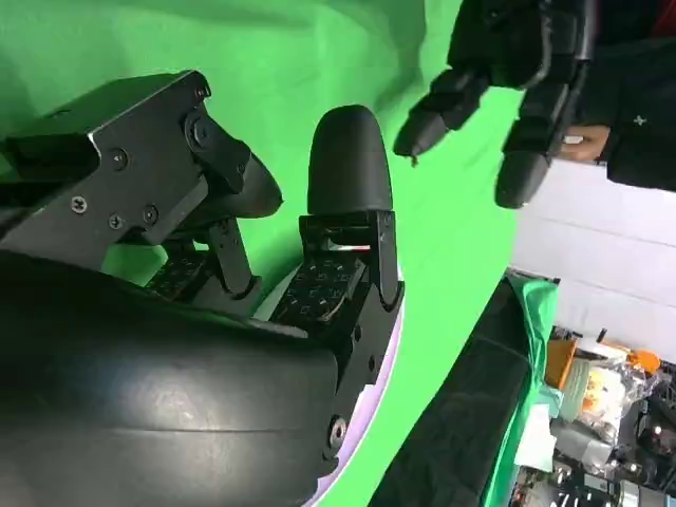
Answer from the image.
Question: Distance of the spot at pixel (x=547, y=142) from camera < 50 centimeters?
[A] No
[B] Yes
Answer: [B] Yes

